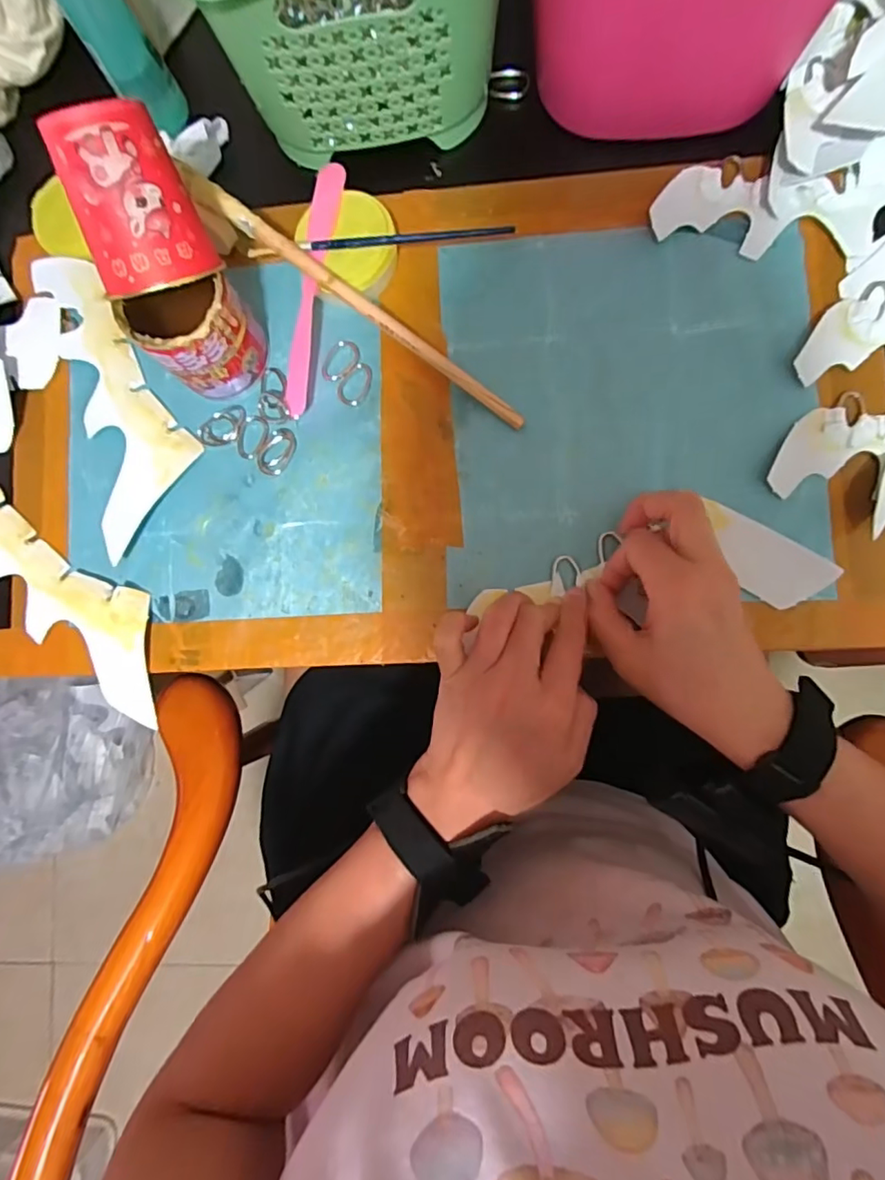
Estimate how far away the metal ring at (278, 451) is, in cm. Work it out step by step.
Edges: (289, 429), (265, 474)
Physical size ~ 3.5 cm
Size in the image = sqrt((289 - 265)**2 + (474 - 429)**2) = 51 px
Focal length ~ 550 px
Distance = focal length * physical size / size in the image = 550 * 3.5 / 51 = 37.7 cm
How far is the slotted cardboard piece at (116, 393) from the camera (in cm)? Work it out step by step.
Edges: (32, 263), (156, 503)
Physical size ~ 18.8 cm
Size in the image = sqrt((156 - 32)**2 + (503 - 263)**2) = 270 px
Distance = focal length * physical size / size in the image = 550 * 18.8 / 270 = 38.3 cm
